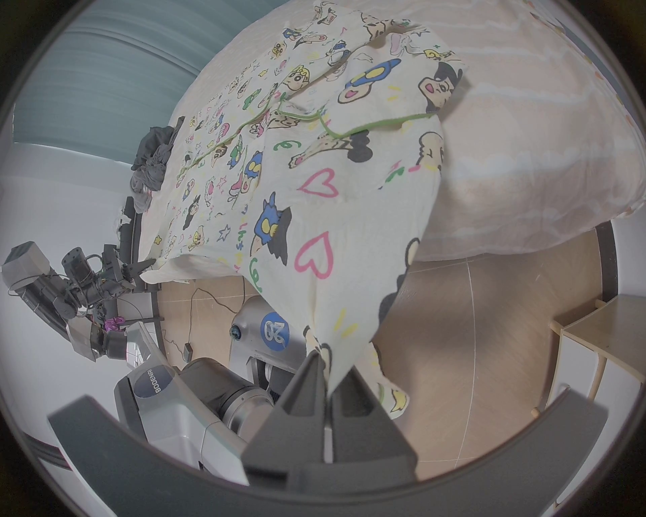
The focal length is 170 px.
The camera sees pixel (459, 217) at a depth of 13.2cm.
Of pixel (223, 294) and pixel (291, 195), nearest the camera position is pixel (291, 195).
In this image, the depth of pixel (467, 158) is roughly 9.8cm.
